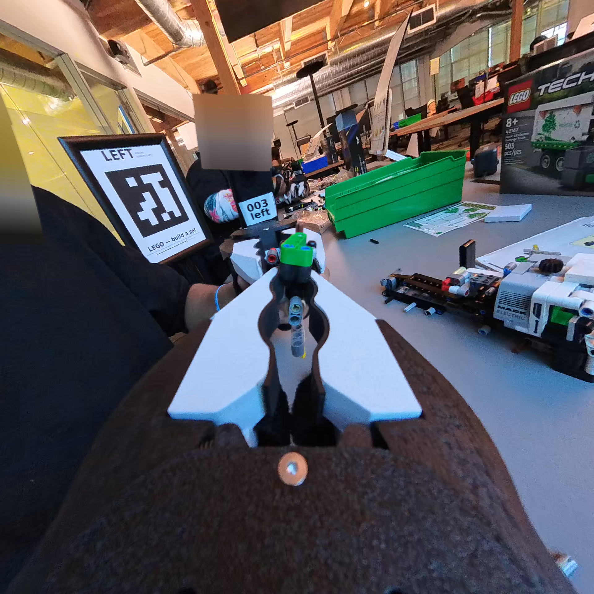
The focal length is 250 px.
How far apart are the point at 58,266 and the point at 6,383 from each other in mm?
135

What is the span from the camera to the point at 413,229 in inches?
20.23

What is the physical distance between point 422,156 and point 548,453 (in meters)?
0.740

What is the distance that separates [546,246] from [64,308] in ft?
1.876

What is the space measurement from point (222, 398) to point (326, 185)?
1658 mm

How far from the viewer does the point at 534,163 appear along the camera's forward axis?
0.442 metres

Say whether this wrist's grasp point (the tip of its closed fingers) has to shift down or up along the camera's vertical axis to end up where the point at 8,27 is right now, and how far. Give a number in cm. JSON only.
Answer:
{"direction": "up", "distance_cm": 197.6}

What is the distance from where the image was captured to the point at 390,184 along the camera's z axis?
531mm

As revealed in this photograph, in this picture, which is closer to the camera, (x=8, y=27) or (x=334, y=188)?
(x=334, y=188)

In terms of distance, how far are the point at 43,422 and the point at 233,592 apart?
0.902 ft

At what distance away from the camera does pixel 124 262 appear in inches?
15.31

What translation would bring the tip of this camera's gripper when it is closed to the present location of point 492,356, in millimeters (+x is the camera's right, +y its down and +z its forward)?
(172, 68, 67)

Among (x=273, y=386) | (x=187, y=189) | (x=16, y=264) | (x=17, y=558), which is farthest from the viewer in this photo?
(x=187, y=189)

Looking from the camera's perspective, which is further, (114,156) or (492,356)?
(114,156)

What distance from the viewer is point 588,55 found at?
0.336 m

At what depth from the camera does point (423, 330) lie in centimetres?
27.2

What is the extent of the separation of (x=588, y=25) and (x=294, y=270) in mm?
6402

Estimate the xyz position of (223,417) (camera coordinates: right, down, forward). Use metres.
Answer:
(-0.019, 0.031, 0.064)

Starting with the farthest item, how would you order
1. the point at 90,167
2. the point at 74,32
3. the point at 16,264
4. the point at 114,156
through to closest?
the point at 74,32, the point at 114,156, the point at 90,167, the point at 16,264

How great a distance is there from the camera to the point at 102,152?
541 millimetres

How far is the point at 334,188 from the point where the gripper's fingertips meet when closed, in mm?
651

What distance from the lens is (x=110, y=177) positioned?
1.816ft

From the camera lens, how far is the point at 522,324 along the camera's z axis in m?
0.196

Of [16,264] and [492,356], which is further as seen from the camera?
[16,264]

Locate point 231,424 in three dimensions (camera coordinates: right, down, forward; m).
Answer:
(-0.016, 0.031, 0.060)

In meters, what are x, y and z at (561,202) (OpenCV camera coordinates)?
(0.432, -0.154, 0.407)

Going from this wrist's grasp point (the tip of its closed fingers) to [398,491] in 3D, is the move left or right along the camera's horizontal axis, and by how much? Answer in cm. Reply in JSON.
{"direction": "right", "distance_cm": 2.0}
